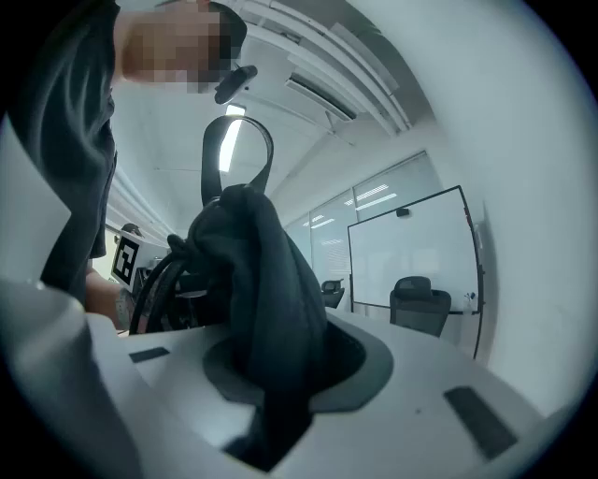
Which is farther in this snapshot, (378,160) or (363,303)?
(378,160)

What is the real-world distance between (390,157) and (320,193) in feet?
4.646

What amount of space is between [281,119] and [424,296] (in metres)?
2.910

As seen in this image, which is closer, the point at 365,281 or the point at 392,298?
the point at 392,298

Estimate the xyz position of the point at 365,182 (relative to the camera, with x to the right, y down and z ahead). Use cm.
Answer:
(95.9, -82.5, 186.9)

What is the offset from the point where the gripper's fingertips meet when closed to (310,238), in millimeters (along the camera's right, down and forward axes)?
(226, -80, 2798)

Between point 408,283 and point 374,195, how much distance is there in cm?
128.4

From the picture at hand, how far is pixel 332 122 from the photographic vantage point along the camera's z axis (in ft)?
6.198

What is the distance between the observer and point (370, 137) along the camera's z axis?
1720 millimetres

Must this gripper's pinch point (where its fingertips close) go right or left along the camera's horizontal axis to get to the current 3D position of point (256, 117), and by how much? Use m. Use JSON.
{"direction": "left", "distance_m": 0.702}

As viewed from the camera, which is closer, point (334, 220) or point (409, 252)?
point (409, 252)

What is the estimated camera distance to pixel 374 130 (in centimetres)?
164.9

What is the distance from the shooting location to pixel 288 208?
12.557 feet

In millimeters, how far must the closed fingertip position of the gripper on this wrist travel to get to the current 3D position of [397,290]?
1252

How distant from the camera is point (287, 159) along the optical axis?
2842 millimetres

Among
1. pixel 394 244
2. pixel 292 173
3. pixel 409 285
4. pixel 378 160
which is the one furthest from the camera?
pixel 292 173

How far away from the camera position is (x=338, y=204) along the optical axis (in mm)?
2306

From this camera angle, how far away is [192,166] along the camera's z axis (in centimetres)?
248.2

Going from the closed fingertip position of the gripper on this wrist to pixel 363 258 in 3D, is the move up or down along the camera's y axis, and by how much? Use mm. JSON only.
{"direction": "down", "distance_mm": 162}

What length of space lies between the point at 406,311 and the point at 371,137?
7.455 ft

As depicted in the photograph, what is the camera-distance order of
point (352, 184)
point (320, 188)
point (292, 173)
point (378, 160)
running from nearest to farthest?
1. point (378, 160)
2. point (352, 184)
3. point (320, 188)
4. point (292, 173)

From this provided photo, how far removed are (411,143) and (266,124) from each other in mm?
2199

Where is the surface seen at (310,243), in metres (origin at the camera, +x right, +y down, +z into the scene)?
(0.218, 0.090, 2.891)

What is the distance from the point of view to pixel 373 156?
67.37 inches

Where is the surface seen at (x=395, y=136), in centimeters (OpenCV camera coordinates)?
(125.4, -135.6, 139.2)

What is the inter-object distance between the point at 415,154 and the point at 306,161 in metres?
2.452

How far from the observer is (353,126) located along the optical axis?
1.963 meters
